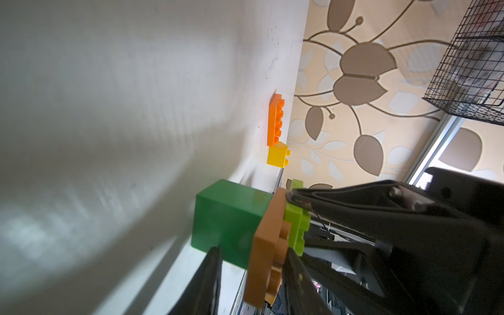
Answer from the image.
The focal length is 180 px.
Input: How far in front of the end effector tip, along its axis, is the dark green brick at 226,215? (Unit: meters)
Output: 0.009 m
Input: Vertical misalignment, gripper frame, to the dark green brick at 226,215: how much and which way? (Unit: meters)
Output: up by 0.019 m
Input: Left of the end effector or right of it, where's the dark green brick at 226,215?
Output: left
